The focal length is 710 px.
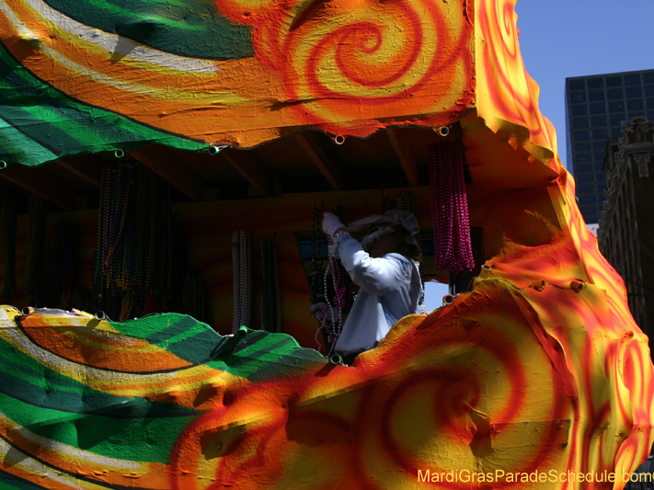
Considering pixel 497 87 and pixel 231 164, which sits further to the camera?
pixel 231 164

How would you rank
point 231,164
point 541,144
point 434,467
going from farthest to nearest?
point 231,164 > point 541,144 > point 434,467

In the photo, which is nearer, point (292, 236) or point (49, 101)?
point (49, 101)

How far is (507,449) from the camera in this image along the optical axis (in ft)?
11.7

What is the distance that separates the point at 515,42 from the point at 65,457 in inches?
159

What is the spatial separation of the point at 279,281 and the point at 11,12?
2.76m

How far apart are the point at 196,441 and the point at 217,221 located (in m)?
2.52

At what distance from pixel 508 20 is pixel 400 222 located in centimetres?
164

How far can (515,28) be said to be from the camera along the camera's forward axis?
17.3ft

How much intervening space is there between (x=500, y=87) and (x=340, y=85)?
98 centimetres

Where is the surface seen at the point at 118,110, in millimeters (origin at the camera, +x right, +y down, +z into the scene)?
(-1261, -811, 4301)

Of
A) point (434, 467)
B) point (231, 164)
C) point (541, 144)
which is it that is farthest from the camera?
point (231, 164)

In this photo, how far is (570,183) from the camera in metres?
5.49

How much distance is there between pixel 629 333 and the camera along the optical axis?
470 centimetres

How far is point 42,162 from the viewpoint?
4.37 m

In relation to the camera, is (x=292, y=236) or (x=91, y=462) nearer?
(x=91, y=462)

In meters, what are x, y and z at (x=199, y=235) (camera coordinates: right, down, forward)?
(-1.10, -0.08, 6.09)

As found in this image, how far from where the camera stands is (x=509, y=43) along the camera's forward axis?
4.83 meters

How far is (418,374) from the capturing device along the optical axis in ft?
12.3

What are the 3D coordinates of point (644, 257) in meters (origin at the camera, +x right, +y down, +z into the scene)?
(18.43, 0.75, 40.71)

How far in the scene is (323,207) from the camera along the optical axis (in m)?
5.76

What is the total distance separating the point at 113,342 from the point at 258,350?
0.85 metres

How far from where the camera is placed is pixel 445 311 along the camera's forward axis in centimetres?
378
